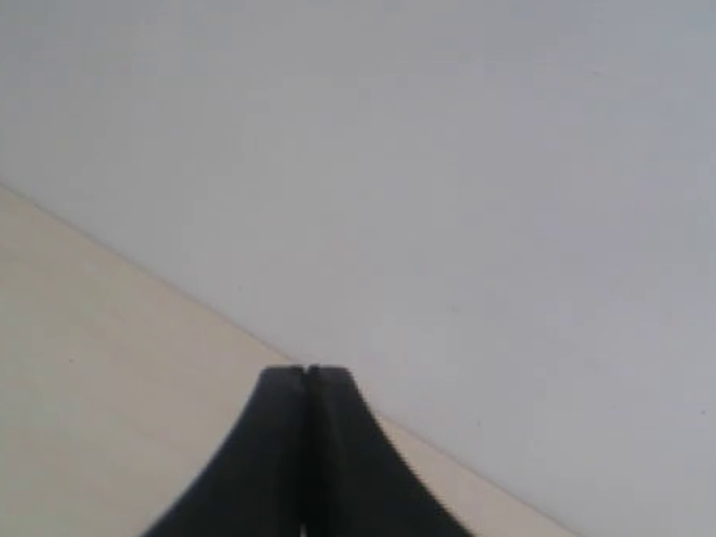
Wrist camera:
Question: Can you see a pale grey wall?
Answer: Yes.

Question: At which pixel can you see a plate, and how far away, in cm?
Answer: No plate in view, so I can't say.

